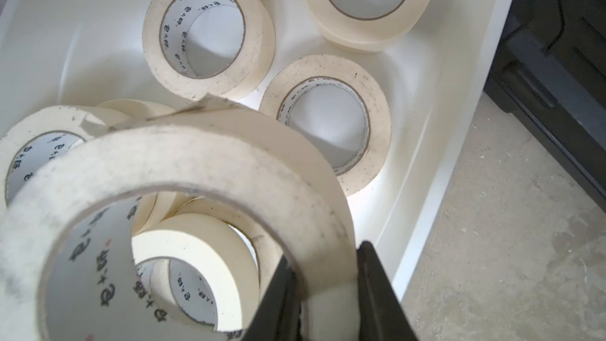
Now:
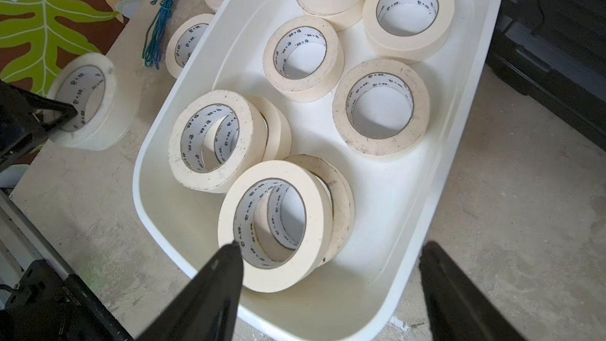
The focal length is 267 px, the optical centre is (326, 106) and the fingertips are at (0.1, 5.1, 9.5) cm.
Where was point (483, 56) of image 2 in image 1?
[479, 89]
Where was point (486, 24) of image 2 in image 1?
[487, 34]
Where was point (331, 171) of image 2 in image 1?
[256, 222]
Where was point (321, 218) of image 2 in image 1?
[236, 300]
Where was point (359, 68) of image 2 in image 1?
[295, 67]
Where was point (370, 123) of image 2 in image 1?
[311, 137]
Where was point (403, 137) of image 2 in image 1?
[354, 177]
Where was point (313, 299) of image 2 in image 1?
out of view
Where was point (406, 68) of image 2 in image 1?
[363, 74]
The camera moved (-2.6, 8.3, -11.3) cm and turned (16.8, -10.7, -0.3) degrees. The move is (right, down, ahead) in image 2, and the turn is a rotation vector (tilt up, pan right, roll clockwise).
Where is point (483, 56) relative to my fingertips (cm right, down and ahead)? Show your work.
Match in image 1: (479, 89)
Lens distortion: small
Corrected for the turn = (479, 89) rotated by (-16.8, 10.7, 0.3) degrees = (560, 173)
Parallax in y = 173 - 56 = 117 px
Pixels from centre = 173 - 106 = 67 px
Depth = (focal length * move down - pixels from centre * move ahead) / parallax = (267 * 8.3 - 67 * (-11.3)) / 117 = (2216.1 - (-757.1)) / 117 = 2973.2 / 117 = 25.4 cm
Right of the camera ≈ 14.9 cm
Down from the camera ≈ -4.4 cm
Offset = (right, down, depth) - fingertips = (14.9, -4.4, 25.4) - (0.1, 5.1, 9.5) = (14.8, -9.5, 15.9) cm
If I closed now, would that point be between the fingertips? no
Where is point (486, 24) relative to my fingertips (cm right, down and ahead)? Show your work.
Match in image 1: (487, 34)
Lens distortion: small
Corrected for the turn = (487, 34) rotated by (-16.8, 10.7, 0.3) degrees = (557, 111)
Parallax in y = 111 - 24 = 87 px
Pixels from centre = 111 - 106 = 5 px
Depth = (focal length * move down - pixels from centre * move ahead) / parallax = (267 * 8.3 - 5 * (-11.3)) / 87 = (2216.1 - (-56.5)) / 87 = 2272.6 / 87 = 26.1 cm
Right of the camera ≈ 15.5 cm
Down from the camera ≈ -7.5 cm
Offset = (right, down, depth) - fingertips = (15.5, -7.5, 26.1) - (0.1, 5.1, 9.5) = (15.4, -12.6, 16.6) cm
If I closed now, would that point be between the fingertips? no
